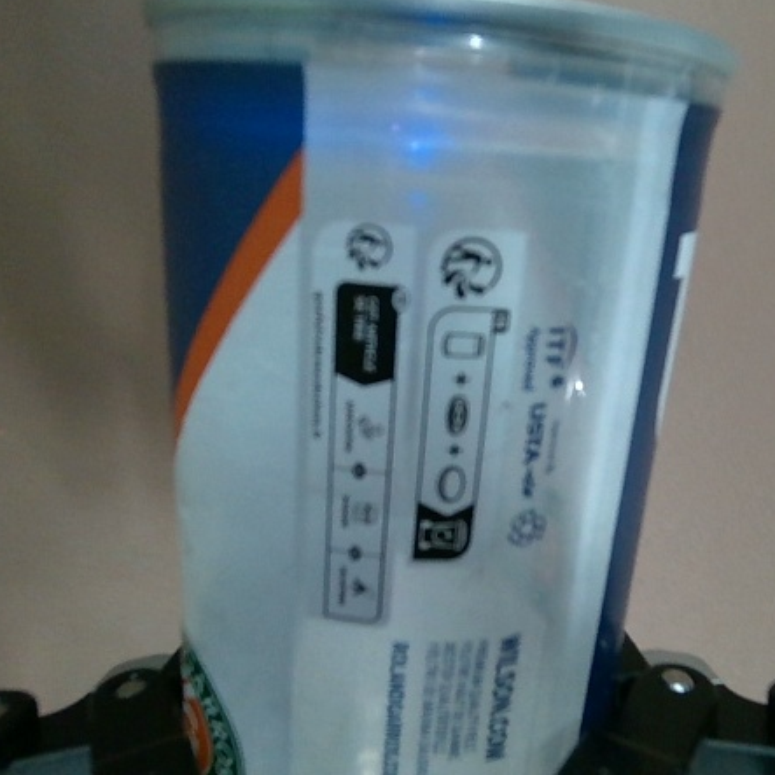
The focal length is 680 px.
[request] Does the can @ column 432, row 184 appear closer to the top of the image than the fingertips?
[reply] yes
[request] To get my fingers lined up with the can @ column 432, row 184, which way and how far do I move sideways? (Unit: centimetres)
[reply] 0.7 centimetres to the right
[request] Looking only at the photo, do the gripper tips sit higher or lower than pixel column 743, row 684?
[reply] higher
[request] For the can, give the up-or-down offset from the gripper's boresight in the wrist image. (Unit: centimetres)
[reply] 8.8 centimetres up
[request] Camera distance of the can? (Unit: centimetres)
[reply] 7.1 centimetres
